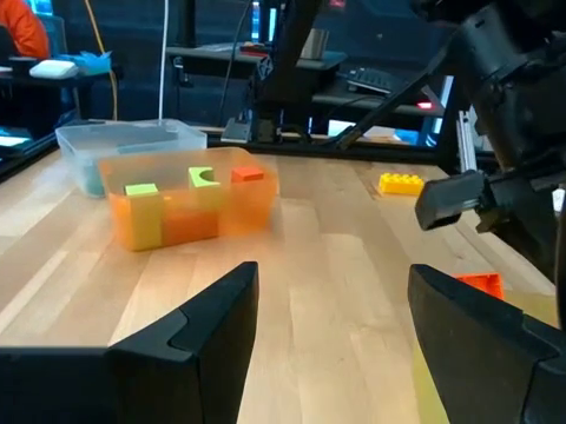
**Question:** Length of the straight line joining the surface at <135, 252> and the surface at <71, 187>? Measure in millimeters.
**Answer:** Around 204 mm.

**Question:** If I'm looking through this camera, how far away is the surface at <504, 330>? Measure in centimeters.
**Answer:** 6.6 cm from the camera.

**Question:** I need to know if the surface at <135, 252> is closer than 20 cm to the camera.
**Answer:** no

